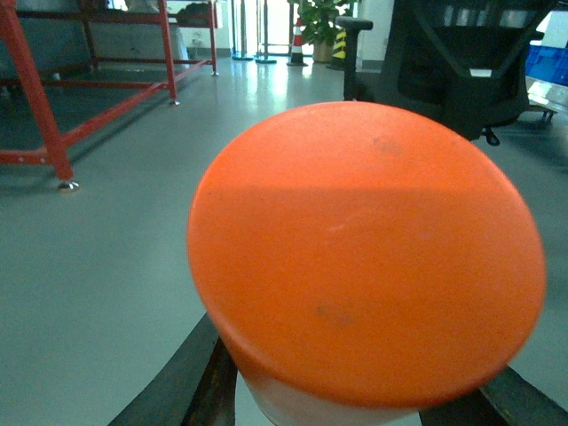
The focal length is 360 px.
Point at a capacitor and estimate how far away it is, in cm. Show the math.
Position in the image: (363, 252)
Opposite edges: (299, 107), (432, 405)
Size in pixels = sqrt((432 - 299)**2 + (405 - 107)**2) = 326 px
Real size ~ 6.1 cm
Distance = focal length * real size / size in pixels = 360 * 6.1 / 326 = 6.7 cm
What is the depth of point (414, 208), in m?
0.07
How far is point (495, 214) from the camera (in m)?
0.07
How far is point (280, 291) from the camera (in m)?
0.06
